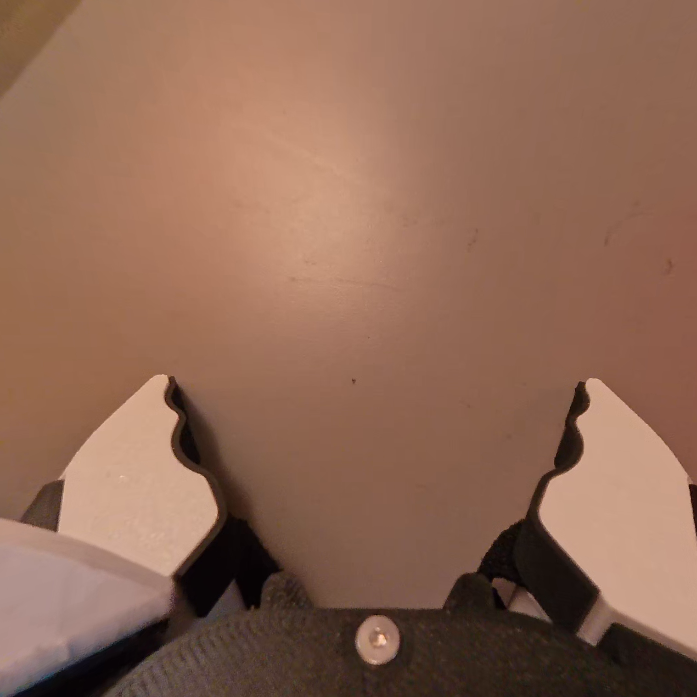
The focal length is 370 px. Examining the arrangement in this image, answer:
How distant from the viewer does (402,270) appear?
14.5 cm

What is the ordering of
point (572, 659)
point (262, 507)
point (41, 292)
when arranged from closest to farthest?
1. point (572, 659)
2. point (262, 507)
3. point (41, 292)

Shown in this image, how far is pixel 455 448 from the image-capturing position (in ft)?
0.41

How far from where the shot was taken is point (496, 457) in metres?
0.12

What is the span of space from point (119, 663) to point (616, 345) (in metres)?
0.16

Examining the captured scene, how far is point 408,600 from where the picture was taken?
0.372 ft

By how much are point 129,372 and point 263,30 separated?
15.5 centimetres

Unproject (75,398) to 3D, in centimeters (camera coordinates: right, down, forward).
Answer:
(-9.7, 2.0, 14.1)

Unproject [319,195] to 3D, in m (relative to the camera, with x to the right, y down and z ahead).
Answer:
(-0.010, -0.059, 0.156)

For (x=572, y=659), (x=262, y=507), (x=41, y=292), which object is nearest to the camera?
(x=572, y=659)

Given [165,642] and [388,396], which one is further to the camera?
[388,396]

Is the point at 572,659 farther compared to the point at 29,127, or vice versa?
the point at 29,127

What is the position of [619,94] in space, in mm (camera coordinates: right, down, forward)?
(116, -105, 158)

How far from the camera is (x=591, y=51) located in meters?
0.17

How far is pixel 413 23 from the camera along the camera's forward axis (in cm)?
17.4

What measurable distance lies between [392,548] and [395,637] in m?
0.08

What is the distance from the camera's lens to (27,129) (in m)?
0.17

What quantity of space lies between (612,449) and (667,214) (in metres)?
0.12

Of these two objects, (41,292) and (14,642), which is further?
(41,292)

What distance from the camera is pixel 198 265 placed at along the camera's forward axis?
0.15m

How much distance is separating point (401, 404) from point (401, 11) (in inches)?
6.77

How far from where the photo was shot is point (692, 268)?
13.6 centimetres
